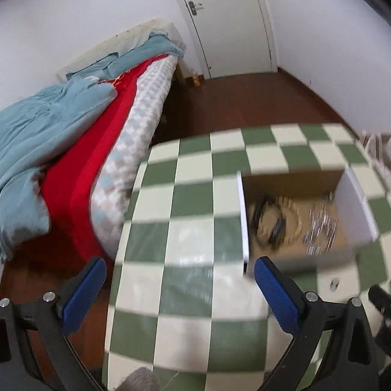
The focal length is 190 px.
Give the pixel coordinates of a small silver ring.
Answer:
(334, 283)

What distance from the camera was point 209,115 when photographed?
1.368m

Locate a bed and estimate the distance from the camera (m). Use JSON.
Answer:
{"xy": [63, 151], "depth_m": 0.491}

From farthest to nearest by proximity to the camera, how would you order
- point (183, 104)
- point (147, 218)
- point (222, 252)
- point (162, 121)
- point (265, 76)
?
point (265, 76) → point (183, 104) → point (162, 121) → point (147, 218) → point (222, 252)

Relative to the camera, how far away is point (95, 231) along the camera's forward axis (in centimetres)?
35.9

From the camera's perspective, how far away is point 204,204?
319 millimetres

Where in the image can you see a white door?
[231, 36]

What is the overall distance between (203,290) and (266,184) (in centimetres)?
17.5

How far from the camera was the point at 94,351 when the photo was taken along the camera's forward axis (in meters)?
0.509

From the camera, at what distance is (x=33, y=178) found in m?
0.361

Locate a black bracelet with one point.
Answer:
(270,223)

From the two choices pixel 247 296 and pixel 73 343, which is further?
pixel 73 343

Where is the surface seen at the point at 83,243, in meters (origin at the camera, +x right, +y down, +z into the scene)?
(-0.274, 0.116, 0.381)

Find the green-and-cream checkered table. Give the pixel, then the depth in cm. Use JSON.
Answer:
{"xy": [192, 192], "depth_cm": 34.1}

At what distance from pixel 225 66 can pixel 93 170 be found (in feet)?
6.998

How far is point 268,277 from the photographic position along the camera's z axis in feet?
0.289

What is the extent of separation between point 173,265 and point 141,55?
6.189 ft

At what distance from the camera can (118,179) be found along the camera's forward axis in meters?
0.420

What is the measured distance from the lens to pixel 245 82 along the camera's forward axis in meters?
1.684

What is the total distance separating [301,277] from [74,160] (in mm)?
589

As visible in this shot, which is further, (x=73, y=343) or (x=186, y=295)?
(x=73, y=343)

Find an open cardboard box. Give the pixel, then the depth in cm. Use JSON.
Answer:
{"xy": [292, 180], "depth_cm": 24.7}

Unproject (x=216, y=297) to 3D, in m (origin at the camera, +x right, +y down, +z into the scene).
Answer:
(0.031, 0.137, 0.222)
